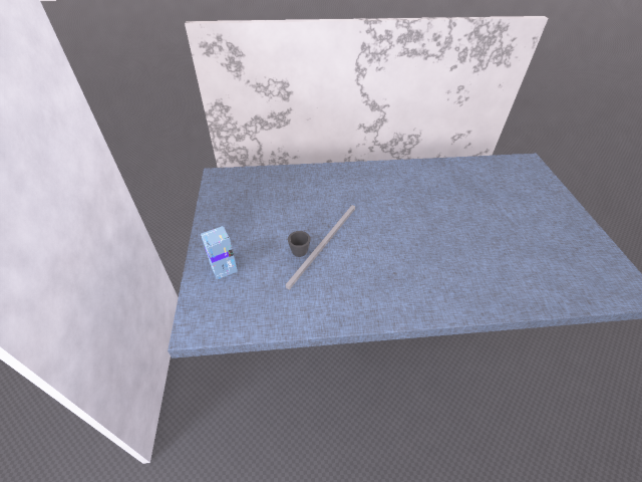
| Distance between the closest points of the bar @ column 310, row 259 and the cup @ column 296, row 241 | 1.1 centimeters |
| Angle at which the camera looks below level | 47° |
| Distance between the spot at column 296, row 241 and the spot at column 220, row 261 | 16.6 centimeters |
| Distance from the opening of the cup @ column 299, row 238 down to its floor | 3.6 centimeters |
